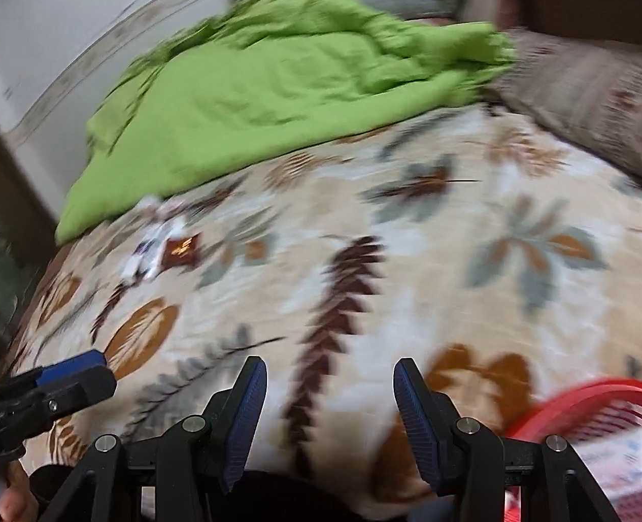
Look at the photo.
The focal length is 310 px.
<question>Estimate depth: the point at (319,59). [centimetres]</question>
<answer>~61.6 cm</answer>
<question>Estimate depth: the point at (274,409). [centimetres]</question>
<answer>~22.0 cm</answer>
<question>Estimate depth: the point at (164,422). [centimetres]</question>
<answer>~23.5 cm</answer>
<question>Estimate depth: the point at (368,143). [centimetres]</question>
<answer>~52.4 cm</answer>
